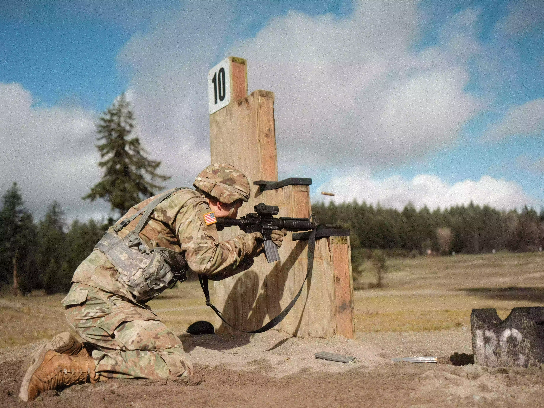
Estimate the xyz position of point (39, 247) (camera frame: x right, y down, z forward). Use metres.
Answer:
(-23.09, 4.28, 47.03)

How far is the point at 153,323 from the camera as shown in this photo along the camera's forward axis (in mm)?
3520

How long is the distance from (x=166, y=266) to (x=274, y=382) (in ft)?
4.04

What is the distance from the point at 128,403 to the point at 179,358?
618mm

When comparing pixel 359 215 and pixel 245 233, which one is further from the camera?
pixel 359 215

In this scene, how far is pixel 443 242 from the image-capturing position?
61.6 m

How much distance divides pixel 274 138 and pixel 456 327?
3.40 meters

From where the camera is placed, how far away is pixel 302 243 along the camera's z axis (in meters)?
4.84

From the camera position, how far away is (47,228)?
71.5 meters

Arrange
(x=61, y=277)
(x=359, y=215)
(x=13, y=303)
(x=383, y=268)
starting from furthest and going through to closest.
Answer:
(x=359, y=215) > (x=61, y=277) > (x=383, y=268) > (x=13, y=303)

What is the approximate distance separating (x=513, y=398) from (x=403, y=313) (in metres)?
6.32

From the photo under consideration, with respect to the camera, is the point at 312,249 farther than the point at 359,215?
No

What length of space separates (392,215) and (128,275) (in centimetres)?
7878

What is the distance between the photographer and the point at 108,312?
137 inches

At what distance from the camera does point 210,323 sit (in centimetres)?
595

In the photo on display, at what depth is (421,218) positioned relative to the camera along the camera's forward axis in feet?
232

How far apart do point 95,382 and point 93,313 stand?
49 centimetres

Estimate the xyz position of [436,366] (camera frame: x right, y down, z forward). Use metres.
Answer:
(1.18, 1.17, 3.38)

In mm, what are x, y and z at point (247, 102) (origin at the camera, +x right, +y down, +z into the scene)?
(-282, -1189, 5496)

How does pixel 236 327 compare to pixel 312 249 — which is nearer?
pixel 312 249

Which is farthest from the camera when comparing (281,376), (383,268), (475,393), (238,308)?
(383,268)

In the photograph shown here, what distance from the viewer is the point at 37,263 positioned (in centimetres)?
3914

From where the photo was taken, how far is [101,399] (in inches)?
117
